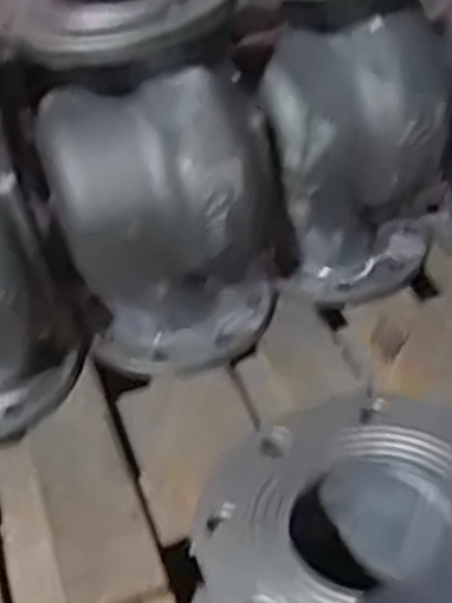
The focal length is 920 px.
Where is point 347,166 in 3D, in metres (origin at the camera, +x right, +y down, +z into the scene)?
(0.147, -0.163, 1.124)

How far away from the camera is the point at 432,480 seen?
55.2 cm

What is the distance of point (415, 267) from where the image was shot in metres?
1.069

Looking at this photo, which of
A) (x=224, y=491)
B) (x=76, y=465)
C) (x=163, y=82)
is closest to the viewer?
(x=224, y=491)

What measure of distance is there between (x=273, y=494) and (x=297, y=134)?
459 mm

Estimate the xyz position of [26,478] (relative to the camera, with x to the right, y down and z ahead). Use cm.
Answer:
(-18.8, 16.8, 87.8)

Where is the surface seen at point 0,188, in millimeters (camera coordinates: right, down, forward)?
(-188, -93, 809)

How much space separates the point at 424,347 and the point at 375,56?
1.002 ft

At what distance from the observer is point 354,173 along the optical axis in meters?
1.126

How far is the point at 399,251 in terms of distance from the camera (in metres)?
1.078

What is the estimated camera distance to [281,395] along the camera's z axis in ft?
3.295

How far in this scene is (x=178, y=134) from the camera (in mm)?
835

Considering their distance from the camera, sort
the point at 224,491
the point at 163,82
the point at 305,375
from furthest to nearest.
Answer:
1. the point at 305,375
2. the point at 163,82
3. the point at 224,491

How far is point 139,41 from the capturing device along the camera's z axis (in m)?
0.763

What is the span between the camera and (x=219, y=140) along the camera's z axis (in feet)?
2.793

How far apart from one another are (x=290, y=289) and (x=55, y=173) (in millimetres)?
318

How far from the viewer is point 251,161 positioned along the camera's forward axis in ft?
2.904

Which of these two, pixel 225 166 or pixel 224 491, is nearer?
pixel 224 491

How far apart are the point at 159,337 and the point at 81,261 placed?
12.9 cm

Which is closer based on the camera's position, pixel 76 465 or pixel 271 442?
pixel 271 442

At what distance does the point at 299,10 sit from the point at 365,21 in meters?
0.087

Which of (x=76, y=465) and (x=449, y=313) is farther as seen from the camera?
(x=449, y=313)

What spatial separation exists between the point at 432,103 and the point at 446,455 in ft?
1.627
